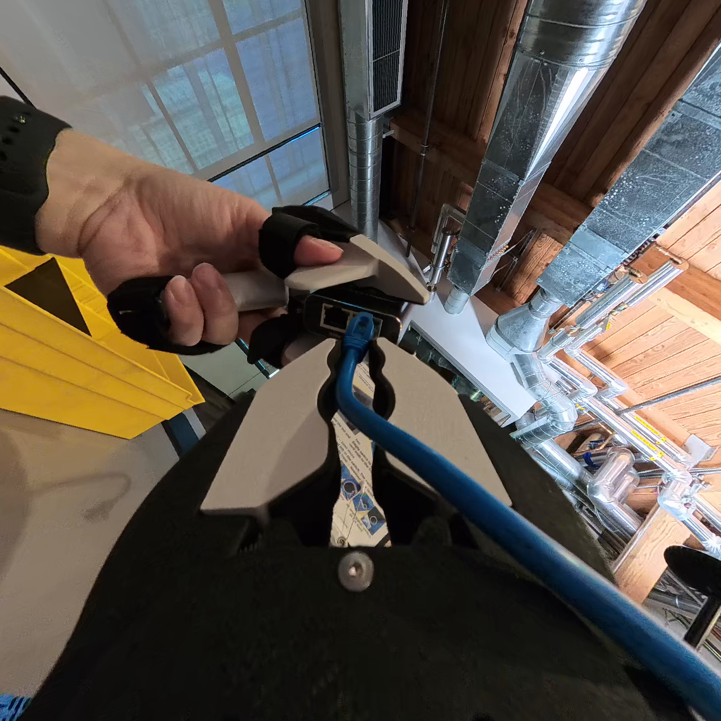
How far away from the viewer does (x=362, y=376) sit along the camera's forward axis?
0.60 metres

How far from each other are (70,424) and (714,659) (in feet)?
20.47

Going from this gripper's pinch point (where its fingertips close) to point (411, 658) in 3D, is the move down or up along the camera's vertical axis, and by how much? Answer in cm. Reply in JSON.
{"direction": "down", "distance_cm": 4.8}

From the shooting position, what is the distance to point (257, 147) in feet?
9.31

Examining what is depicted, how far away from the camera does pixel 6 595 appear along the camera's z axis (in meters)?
0.19

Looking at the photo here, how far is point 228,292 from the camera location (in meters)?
0.16

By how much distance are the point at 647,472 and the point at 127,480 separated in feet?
13.66

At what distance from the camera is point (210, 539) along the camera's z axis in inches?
2.29

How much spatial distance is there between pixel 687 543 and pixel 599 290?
254.7 cm

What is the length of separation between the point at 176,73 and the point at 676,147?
3013mm

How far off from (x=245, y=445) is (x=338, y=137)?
394.0 centimetres

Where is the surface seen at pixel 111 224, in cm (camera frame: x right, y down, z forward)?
(-12.3, -6.7, 14.9)

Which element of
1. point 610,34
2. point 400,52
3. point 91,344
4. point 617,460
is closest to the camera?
point 91,344

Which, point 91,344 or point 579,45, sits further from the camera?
point 579,45

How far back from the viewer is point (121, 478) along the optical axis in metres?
0.35

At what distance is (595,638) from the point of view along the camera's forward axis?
0.04 metres

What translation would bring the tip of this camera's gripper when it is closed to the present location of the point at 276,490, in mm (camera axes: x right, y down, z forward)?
(-17, 36, -78)

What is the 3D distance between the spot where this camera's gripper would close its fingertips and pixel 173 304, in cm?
9.2

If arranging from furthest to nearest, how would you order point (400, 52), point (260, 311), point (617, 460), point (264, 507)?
point (617, 460), point (400, 52), point (260, 311), point (264, 507)

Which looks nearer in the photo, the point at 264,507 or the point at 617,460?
the point at 264,507

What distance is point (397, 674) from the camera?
0.04 metres

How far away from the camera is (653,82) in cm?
165.4

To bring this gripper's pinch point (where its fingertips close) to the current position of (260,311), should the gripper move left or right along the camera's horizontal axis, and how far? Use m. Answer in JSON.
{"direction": "left", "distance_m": 0.063}

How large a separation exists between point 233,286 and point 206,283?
2.0cm

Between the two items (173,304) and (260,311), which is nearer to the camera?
(173,304)

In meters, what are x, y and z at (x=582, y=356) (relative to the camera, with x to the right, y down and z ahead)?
(1.933, -0.031, 2.632)

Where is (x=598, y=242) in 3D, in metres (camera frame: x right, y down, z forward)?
(1.391, -0.692, 1.766)
